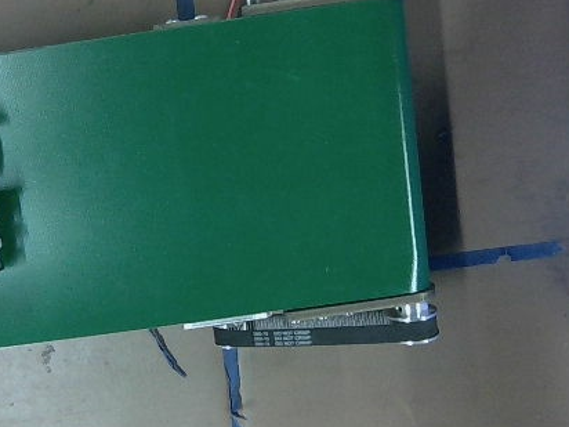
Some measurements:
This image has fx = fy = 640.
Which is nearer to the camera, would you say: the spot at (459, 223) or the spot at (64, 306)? spot at (64, 306)
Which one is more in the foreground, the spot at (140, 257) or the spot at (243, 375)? spot at (140, 257)
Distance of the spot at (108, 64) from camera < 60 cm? yes
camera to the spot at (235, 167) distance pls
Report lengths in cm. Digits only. 32.6
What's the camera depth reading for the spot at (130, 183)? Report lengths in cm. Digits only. 32.4
